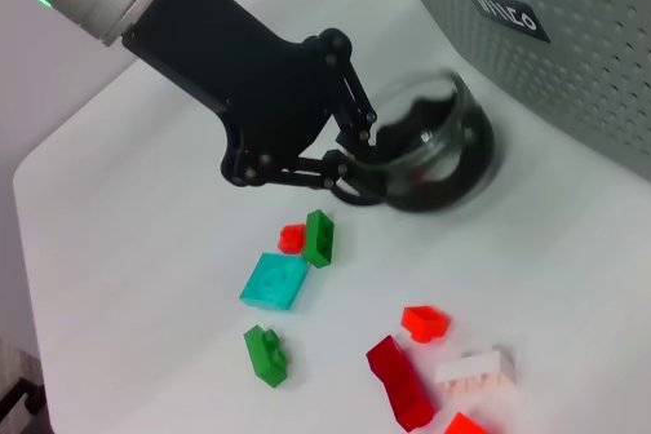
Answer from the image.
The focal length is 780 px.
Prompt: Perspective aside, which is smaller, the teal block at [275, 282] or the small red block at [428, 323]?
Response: the small red block

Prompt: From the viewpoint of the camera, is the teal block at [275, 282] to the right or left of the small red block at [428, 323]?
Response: left

